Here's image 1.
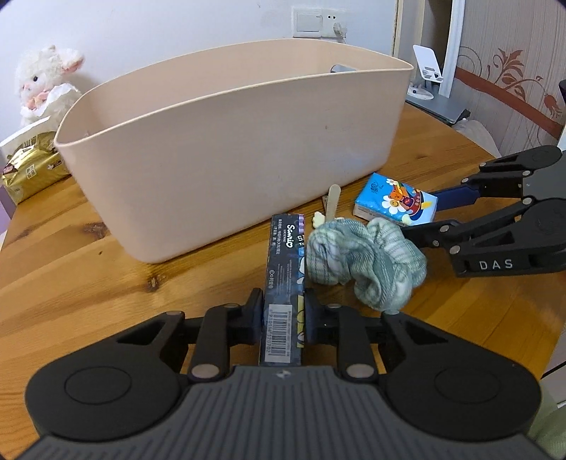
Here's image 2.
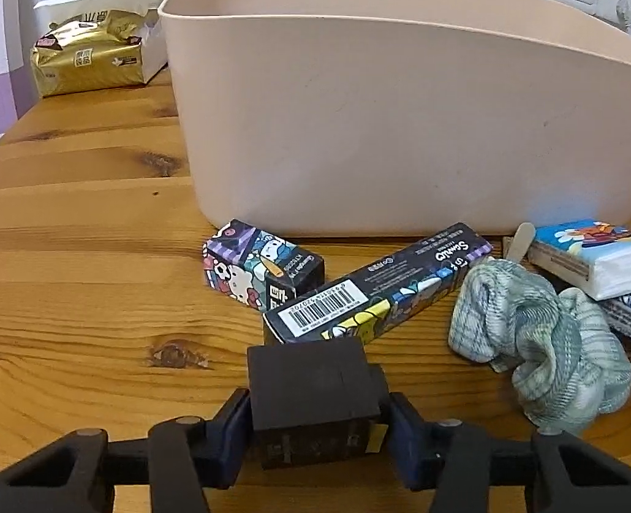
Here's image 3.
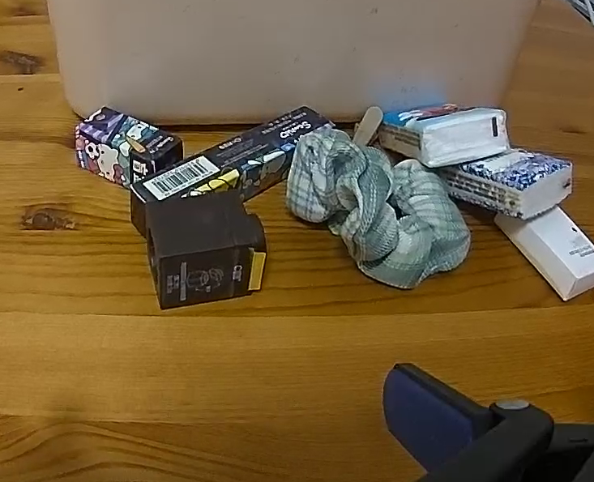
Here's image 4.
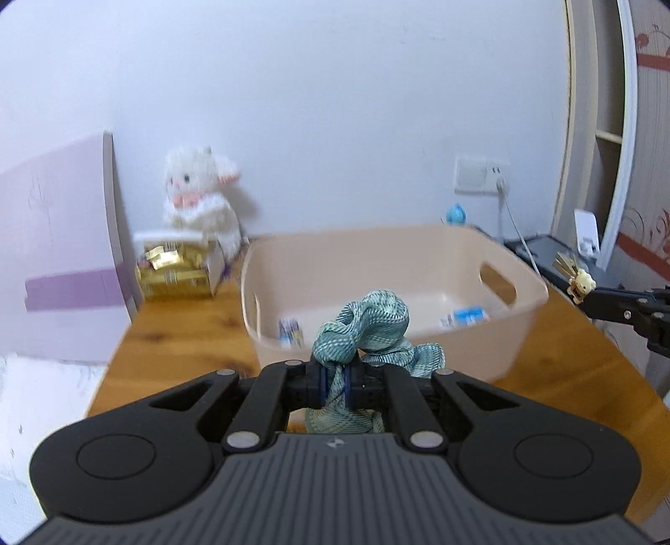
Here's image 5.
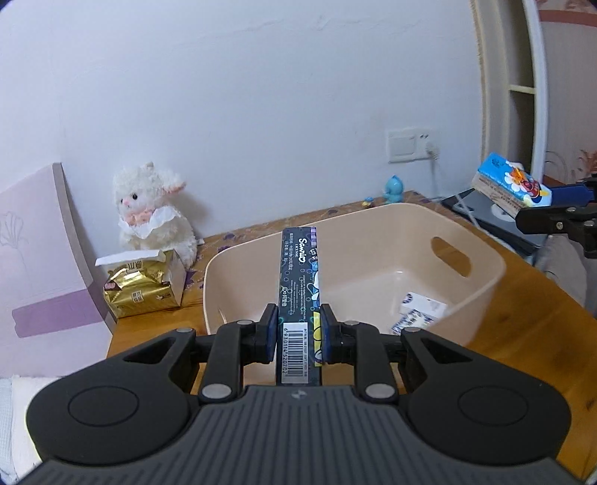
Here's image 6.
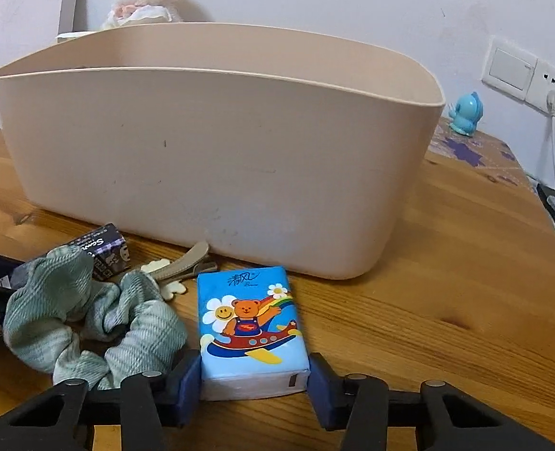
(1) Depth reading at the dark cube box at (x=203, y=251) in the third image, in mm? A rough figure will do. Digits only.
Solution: 225
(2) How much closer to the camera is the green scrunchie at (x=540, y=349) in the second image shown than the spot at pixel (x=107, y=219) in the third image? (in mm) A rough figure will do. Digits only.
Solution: 140
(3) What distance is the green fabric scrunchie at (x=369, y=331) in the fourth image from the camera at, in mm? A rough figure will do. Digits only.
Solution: 128
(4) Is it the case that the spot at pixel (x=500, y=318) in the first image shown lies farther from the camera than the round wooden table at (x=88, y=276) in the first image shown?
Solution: Nope.
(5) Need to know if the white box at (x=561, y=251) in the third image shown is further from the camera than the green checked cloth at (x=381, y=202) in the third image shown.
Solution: Yep.
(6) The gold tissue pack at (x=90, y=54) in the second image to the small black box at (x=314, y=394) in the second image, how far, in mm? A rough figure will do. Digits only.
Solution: 424
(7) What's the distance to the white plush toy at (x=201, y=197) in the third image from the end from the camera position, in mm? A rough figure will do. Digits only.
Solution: 514
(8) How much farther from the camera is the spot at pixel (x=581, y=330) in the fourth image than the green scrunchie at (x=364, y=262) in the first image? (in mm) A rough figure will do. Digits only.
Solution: 244
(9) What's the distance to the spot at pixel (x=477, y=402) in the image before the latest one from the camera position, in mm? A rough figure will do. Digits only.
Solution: 48
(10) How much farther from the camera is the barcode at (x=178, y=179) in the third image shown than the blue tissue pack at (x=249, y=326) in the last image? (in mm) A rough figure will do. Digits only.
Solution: 108
